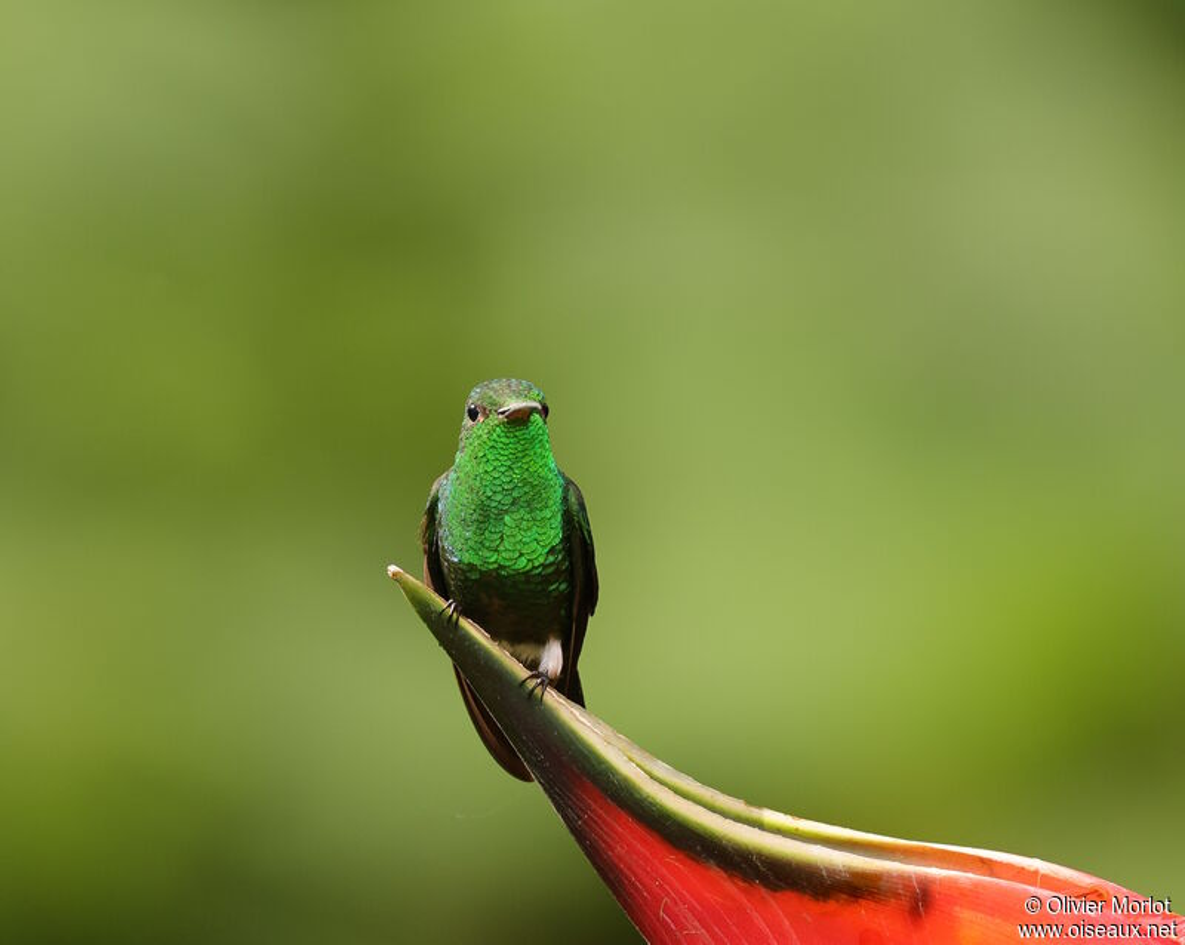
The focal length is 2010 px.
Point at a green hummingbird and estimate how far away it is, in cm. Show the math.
Pixel: (511, 547)
Endpoints: (493, 381), (529, 778)
Span in pixels = √((529 - 493)² + (778 - 381)²) = 399 px
True span ≈ 8.0 cm
Distance = focal length × true span / span in pixels = 2010 × 8.0 / 399 = 40.3 cm
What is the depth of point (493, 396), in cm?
37.5
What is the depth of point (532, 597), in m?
0.411
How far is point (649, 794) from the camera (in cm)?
29.3
